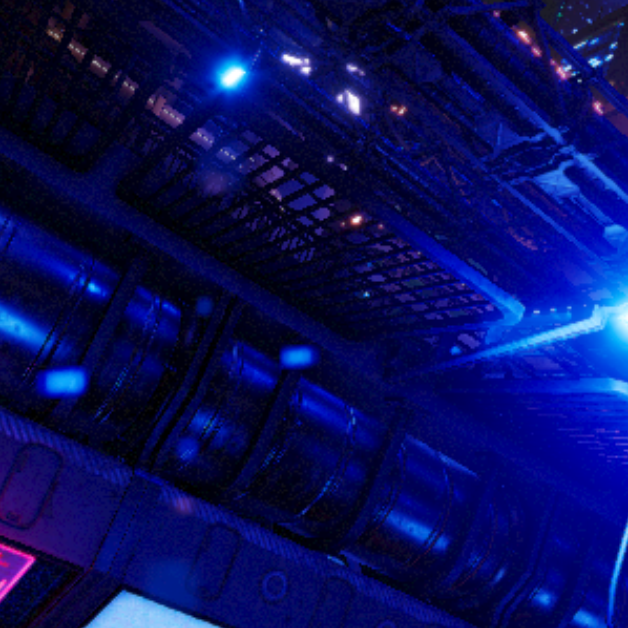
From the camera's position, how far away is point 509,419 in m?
8.02

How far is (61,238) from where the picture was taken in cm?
640

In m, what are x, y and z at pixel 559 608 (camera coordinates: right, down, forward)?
(3.08, 3.81, 9.04)

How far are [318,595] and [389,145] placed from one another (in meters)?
19.8

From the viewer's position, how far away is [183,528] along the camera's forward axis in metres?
6.20

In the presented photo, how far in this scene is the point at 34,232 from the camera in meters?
6.09

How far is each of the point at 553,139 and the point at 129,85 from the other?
19735 mm

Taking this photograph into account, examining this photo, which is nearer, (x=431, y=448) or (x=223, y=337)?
(x=223, y=337)

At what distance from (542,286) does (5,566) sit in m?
25.5

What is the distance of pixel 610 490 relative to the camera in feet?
28.9

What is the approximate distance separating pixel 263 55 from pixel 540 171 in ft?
30.7

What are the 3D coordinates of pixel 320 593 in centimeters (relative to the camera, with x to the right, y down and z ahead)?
(4, 295, 697)

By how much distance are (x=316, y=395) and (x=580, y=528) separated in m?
5.48

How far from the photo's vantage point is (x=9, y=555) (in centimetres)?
553

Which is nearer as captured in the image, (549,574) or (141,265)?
(141,265)

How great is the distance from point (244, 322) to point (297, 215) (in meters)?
2.53

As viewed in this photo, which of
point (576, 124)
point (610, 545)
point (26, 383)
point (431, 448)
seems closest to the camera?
point (26, 383)

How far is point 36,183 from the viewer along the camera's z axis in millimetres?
5818

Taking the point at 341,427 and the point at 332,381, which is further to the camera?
the point at 332,381

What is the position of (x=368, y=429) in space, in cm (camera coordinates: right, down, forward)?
(58, 136, 790)

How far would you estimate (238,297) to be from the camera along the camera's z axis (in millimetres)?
6630

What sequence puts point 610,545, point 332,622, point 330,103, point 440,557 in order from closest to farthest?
point 332,622 → point 440,557 → point 610,545 → point 330,103

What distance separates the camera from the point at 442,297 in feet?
18.6
